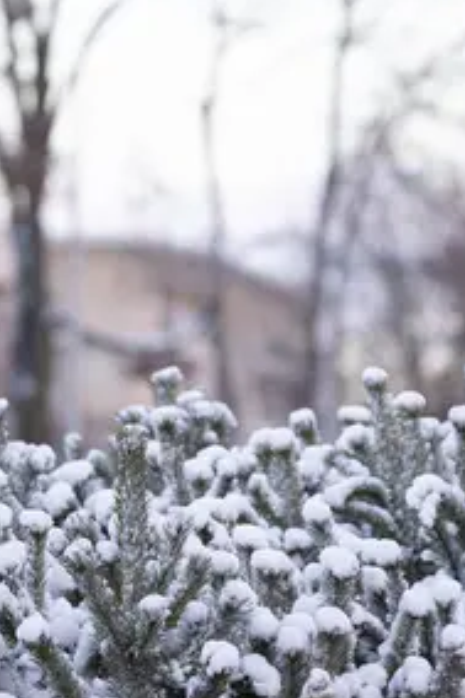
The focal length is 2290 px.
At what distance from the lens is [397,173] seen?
33.8 m

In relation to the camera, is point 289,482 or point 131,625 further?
point 289,482

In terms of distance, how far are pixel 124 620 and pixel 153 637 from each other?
0.30 feet

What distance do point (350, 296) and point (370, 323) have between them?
133cm

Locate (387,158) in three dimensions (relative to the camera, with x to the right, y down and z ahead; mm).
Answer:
(2260, -2779, 33322)

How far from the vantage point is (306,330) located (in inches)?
1369

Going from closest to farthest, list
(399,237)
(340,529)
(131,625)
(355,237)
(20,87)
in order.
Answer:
(131,625) → (340,529) → (20,87) → (355,237) → (399,237)

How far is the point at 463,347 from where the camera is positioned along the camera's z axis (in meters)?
50.6

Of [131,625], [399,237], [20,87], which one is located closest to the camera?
[131,625]

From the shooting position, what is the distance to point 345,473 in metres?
7.60

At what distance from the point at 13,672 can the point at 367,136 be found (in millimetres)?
27259

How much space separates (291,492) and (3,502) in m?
0.91

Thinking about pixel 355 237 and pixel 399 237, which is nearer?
pixel 355 237

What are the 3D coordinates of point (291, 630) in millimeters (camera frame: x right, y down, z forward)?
(151, 722, 5908)

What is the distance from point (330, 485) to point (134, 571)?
5.17 feet

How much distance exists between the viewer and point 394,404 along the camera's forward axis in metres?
7.47

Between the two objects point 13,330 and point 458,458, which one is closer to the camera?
point 458,458

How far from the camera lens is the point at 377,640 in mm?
6670

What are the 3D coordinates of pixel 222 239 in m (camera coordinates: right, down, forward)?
(-0.16, -1.75, 36.52)

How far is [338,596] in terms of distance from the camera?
621 centimetres

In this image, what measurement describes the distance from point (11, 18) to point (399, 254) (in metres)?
23.3

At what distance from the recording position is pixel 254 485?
7.18 m

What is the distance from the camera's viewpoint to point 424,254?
51.1 meters
